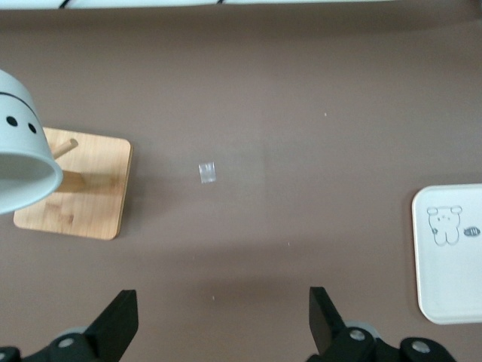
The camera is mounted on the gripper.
Report the horizontal and vertical correction that brings the gripper in line with the rack located at x=76, y=192.
Left: 251 mm, then up: 23 mm.
How far does the hand have to reach forward to get level with the cup located at x=23, y=162?
86 mm.
How much up-down offset separates the cup located at x=23, y=162 from the TCP's approach line in the tool frame?
Up: 73 mm.
How far laterally do the gripper fingers have to travel to be aligned with the cup located at x=23, y=162?
Left: 175 mm.
fingertips to the rack located at x=76, y=192, forward component along the gripper's axis only?
290 mm.
